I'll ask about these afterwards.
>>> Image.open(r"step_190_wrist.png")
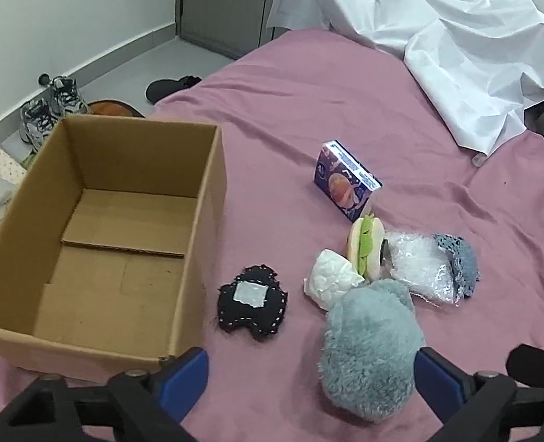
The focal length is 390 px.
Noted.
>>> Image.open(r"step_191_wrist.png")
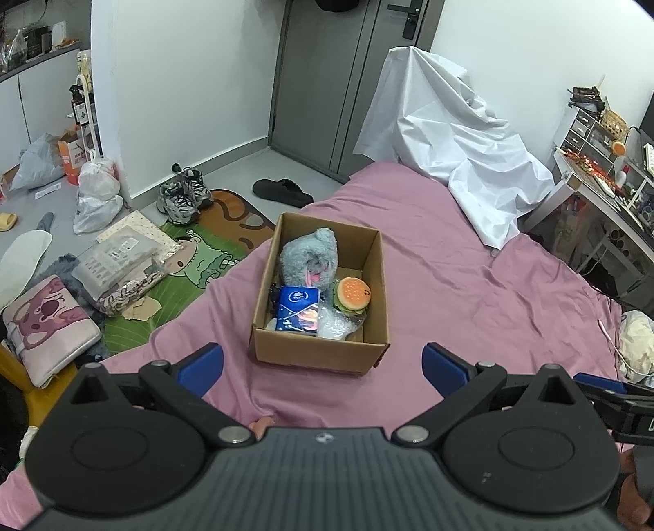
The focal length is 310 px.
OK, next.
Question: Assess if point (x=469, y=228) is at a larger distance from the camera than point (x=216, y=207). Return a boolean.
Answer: false

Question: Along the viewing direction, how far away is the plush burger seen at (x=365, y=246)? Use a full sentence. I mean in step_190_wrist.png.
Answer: The camera is separated from the plush burger seen at (x=365, y=246) by 308 mm.

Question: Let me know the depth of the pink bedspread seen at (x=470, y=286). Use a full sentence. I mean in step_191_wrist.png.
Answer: The pink bedspread seen at (x=470, y=286) has a depth from the camera of 530 mm.

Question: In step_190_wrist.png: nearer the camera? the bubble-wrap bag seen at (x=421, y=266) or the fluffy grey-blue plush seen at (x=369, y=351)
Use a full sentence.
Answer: When the bubble-wrap bag seen at (x=421, y=266) and the fluffy grey-blue plush seen at (x=369, y=351) are compared by distance to the camera, the closer is the fluffy grey-blue plush.

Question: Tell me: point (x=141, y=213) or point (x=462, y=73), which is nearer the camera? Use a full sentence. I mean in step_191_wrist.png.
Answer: From the camera's viewpoint, the closer of point (x=141, y=213) and point (x=462, y=73) is point (x=462, y=73).

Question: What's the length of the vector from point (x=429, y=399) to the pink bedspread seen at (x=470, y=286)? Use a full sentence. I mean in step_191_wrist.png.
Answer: The straight-line distance between point (x=429, y=399) and the pink bedspread seen at (x=470, y=286) is 253 mm.

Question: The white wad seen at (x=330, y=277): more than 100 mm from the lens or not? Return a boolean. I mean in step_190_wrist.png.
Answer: true

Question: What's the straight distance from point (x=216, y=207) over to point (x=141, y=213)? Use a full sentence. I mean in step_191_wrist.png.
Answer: Taking depth into account, point (x=216, y=207) and point (x=141, y=213) are 342 mm apart.

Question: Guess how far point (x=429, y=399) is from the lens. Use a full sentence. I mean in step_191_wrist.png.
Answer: Along the camera's viewing axis, point (x=429, y=399) is 375 mm out.

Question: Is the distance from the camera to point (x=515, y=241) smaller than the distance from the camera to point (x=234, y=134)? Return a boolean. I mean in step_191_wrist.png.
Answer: true

